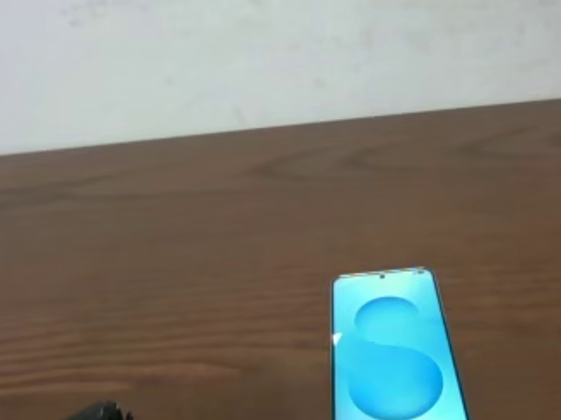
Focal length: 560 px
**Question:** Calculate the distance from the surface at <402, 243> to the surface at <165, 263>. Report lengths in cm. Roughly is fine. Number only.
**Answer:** 18

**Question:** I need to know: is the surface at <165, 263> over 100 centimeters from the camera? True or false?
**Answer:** False

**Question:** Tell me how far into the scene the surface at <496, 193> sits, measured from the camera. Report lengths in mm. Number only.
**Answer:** 448

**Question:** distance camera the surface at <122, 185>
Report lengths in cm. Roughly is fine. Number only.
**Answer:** 55

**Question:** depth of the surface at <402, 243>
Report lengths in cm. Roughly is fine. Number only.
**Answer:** 41

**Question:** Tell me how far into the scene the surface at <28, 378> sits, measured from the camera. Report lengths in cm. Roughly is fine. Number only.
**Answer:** 35

